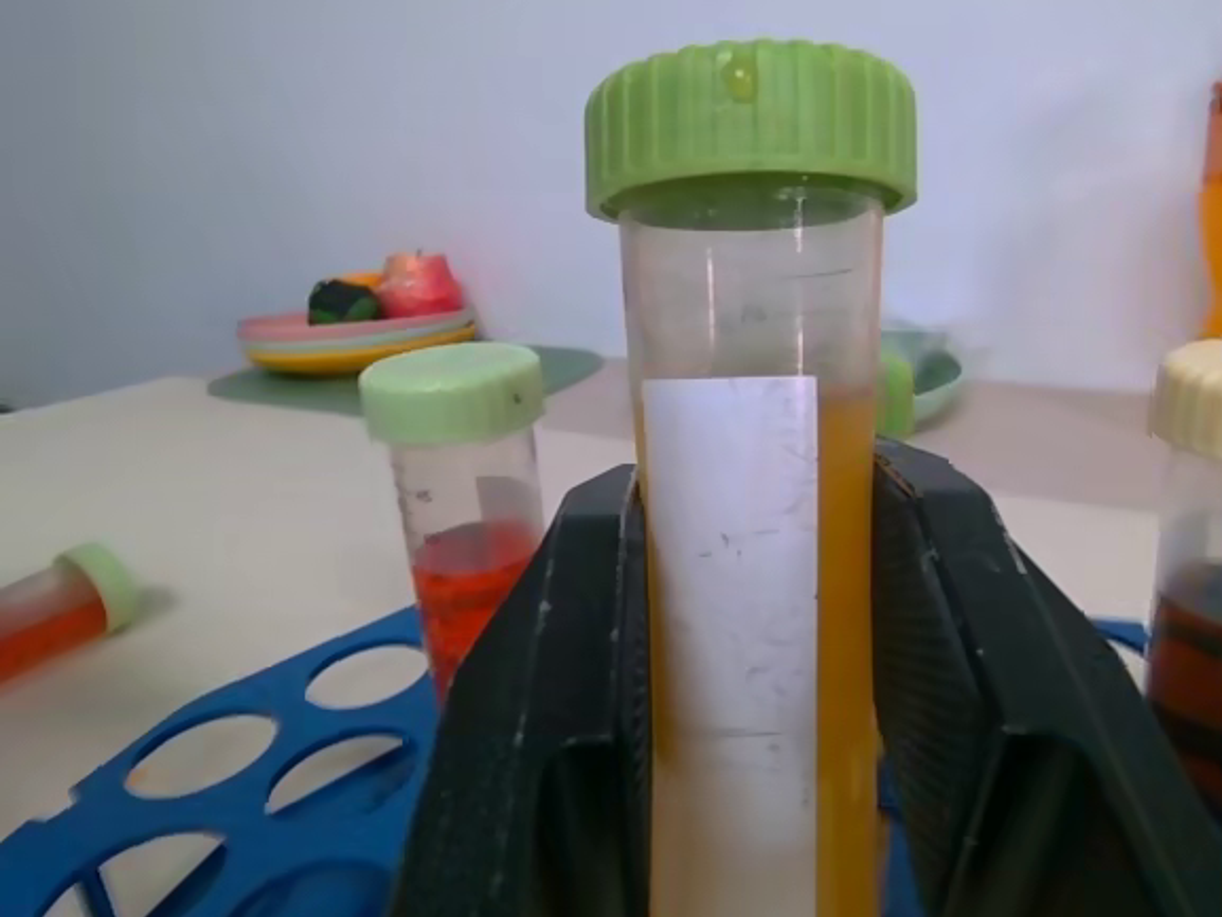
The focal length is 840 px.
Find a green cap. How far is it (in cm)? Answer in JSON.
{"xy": [469, 392], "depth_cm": 15.4}
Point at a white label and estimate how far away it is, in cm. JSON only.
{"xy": [731, 445], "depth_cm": 7.6}
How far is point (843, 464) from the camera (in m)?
0.08
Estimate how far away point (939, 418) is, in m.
0.50
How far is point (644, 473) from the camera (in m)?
0.08
